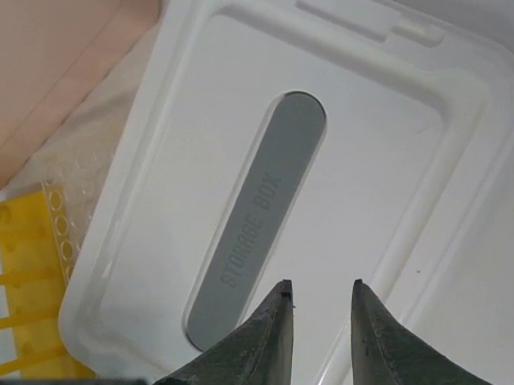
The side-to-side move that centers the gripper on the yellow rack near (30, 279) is 231 mm to the left.
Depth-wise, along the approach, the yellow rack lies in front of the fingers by 128 mm.
